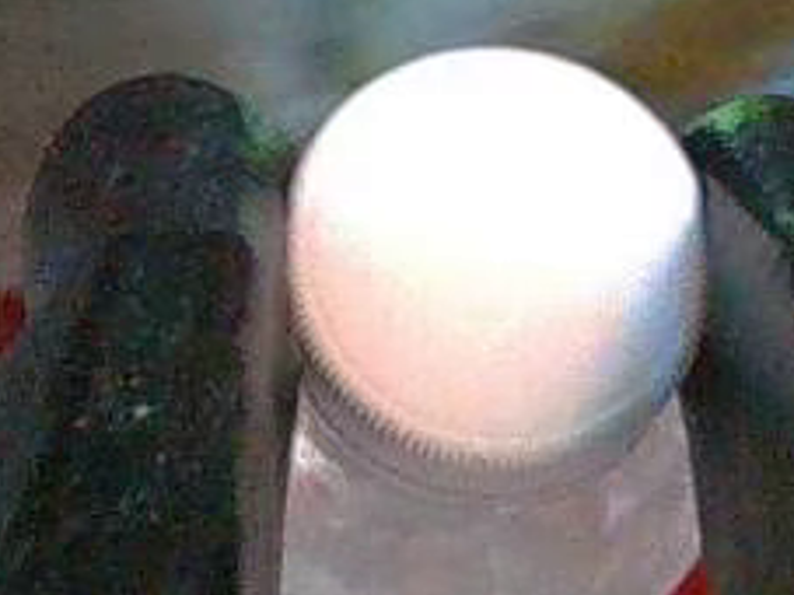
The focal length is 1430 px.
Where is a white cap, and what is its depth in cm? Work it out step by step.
Location: (491, 232)
Edge pixels: (484, 49), (507, 476)
Size in the image = √((507 - 484)² + (476 - 49)²) = 428 px
True size ≈ 2.7 cm
Distance from the camera = focal length × true size / size in the image = 1430 × 2.7 / 428 = 9.0 cm
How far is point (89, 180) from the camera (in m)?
0.084
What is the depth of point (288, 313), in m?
0.085
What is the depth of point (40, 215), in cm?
8.7
